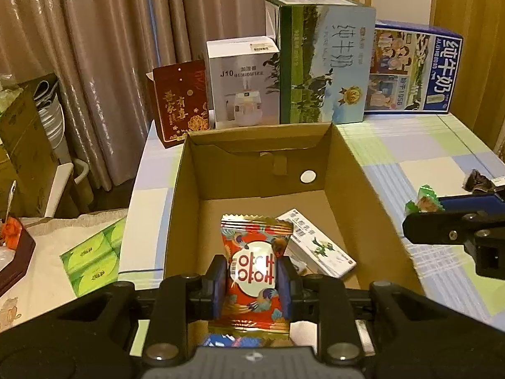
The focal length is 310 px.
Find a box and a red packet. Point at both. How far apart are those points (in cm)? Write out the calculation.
Box: pixel (324, 37), depth ~ 53.7 cm
Red packet: pixel (177, 87), depth ~ 56.3 cm
Offset across the image ~ 29.9 cm
Depth offset = 56.3 - 53.7 = 2.6 cm
Straight-line distance = sqrt(offset across the image**2 + depth offset**2) = sqrt(29.9**2 + 2.6**2) = 30.0 cm
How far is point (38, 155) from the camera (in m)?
1.00
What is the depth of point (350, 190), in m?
0.39
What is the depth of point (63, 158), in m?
1.32
